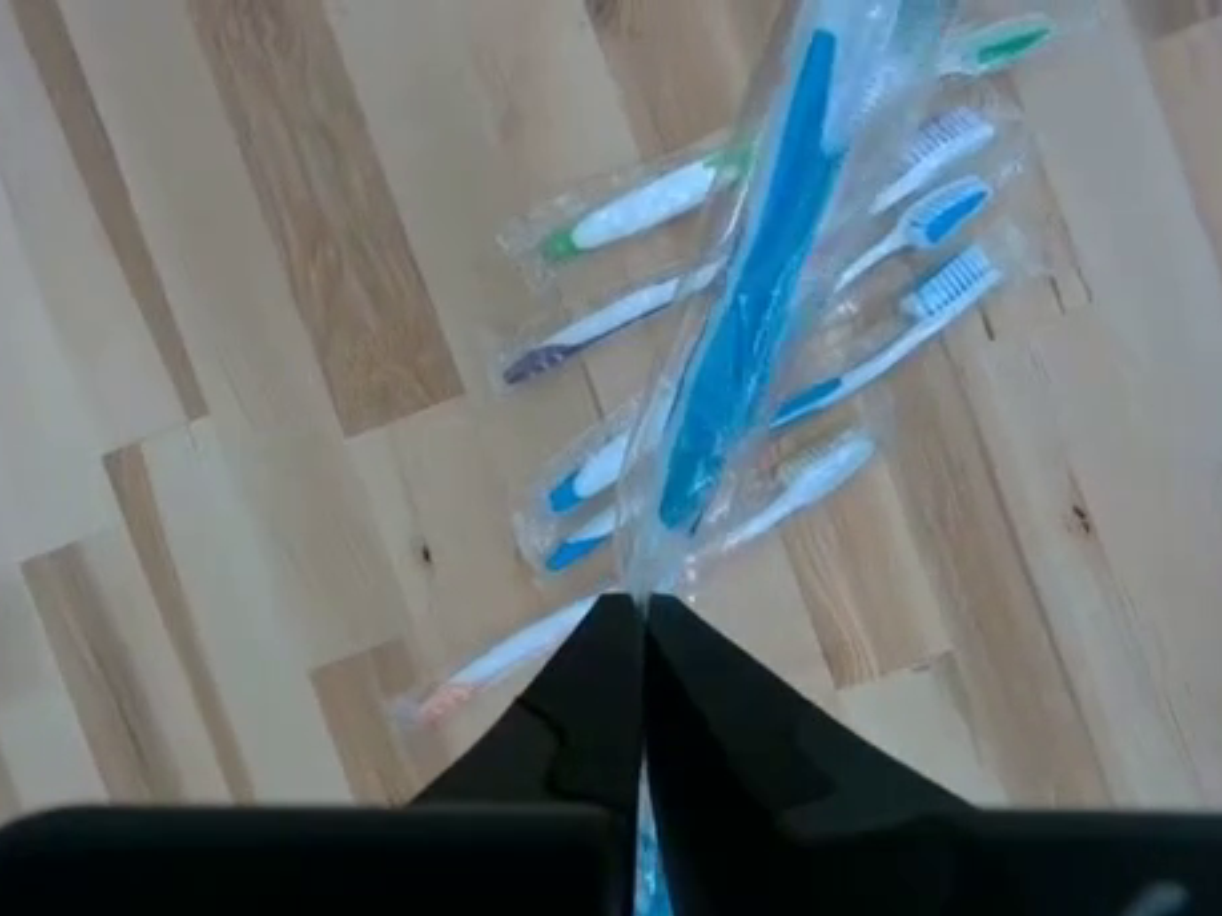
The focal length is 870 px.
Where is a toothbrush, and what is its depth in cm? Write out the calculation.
Location: (957, 201)
Opposite edges: (836, 284), (986, 184)
Span in the image = √((986 − 836)² + (284 − 184)²) = 180 px
True span ≈ 6.1 cm
Depth = focal length × true span ÷ span in the image = 870 × 6.1 ÷ 180 = 29.5 cm
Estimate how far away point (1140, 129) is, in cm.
30.0
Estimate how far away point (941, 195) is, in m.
0.295
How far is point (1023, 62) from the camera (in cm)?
30.1
